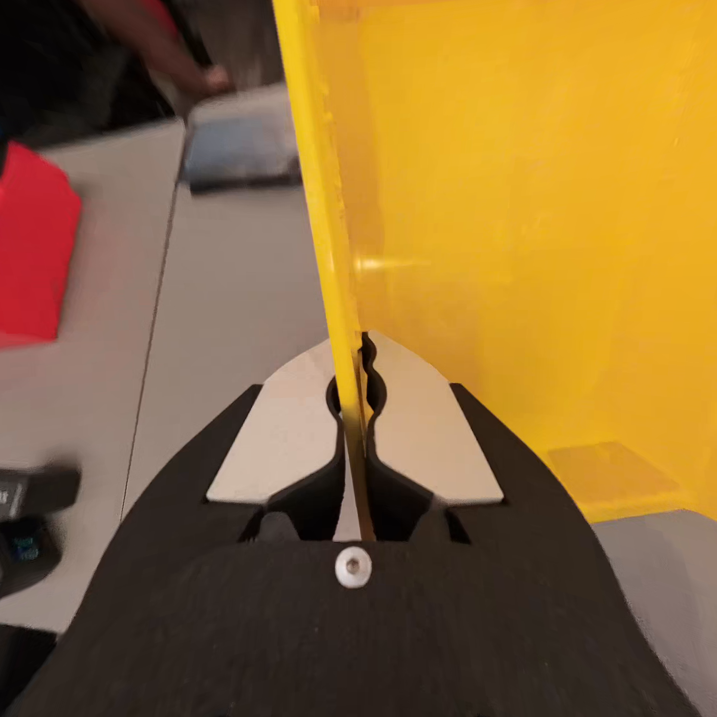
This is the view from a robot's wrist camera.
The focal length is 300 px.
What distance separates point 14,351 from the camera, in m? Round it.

0.47 m

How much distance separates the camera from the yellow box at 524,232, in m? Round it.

0.17 m

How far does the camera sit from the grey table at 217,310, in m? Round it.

0.38 m

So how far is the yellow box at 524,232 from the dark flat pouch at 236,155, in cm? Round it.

40 cm

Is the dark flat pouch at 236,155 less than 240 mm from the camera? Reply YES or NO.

NO

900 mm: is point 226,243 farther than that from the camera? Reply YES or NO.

NO

